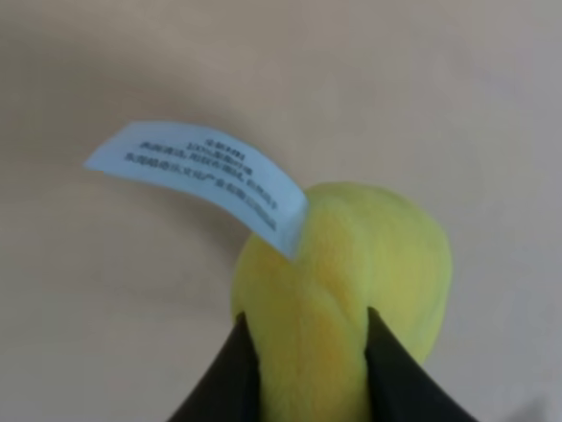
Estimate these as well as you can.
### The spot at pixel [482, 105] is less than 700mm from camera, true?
Yes

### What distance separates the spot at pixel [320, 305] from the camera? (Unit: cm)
9.6

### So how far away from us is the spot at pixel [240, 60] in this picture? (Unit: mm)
235

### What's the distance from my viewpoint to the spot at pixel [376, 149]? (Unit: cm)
26.7

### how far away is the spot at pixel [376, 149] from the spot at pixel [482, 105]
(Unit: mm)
73

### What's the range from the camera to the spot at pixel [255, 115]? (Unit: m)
0.238

